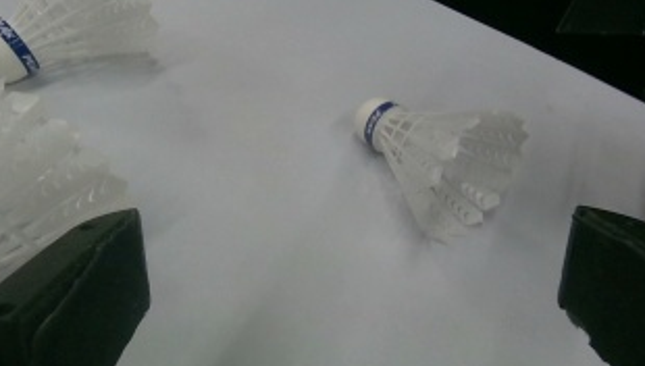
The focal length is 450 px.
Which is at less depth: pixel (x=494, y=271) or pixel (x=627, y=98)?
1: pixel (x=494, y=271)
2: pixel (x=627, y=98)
1
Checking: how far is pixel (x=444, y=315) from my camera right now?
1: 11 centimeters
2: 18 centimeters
2
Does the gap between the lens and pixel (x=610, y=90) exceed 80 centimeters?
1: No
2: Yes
1
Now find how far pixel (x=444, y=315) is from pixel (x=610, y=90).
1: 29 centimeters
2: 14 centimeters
1
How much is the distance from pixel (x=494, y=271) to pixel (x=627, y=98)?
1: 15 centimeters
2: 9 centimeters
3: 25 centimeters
3
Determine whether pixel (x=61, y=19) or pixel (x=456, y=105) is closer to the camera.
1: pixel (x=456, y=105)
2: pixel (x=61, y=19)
2
